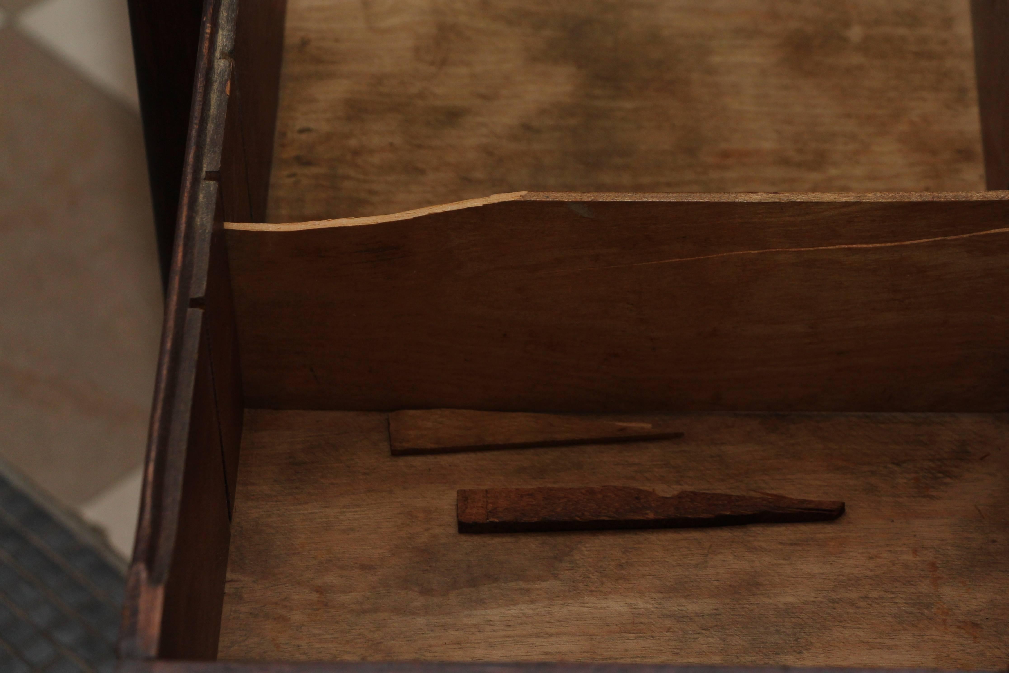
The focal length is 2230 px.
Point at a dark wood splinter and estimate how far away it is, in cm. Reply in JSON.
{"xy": [622, 510], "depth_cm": 84.6}
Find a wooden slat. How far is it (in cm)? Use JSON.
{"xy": [642, 303], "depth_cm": 86.3}
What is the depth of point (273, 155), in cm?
95.1
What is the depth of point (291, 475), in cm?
85.8
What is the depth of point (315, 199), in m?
0.94
